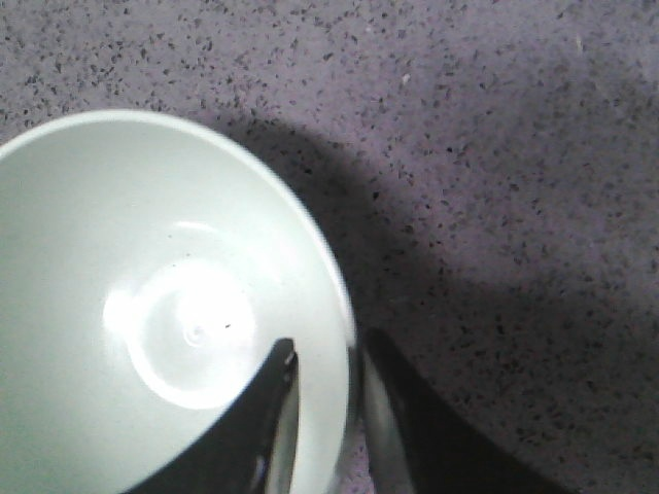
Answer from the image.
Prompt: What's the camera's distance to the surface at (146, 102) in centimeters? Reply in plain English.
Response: Roughly 19.4 centimeters from the viewpoint.

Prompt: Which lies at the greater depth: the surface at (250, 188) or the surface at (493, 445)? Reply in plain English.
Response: I'd go with the surface at (250, 188).

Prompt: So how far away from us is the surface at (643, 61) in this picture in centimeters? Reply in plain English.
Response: The camera is 16.3 centimeters from the surface at (643, 61).

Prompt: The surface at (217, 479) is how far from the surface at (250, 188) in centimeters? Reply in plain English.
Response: 9.6 centimeters or so.

